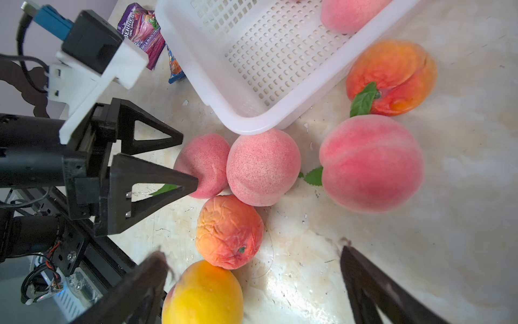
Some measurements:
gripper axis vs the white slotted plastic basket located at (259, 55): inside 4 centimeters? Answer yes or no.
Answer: no
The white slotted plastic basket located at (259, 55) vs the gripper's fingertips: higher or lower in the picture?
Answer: higher
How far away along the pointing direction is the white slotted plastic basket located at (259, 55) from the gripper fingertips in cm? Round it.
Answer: 26 centimeters
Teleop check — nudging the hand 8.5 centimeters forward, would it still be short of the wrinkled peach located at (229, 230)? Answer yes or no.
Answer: no
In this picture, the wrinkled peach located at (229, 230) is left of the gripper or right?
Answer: left
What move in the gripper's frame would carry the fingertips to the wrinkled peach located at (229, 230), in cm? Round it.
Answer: left 2 centimeters; down 5 centimeters; forward 7 centimeters
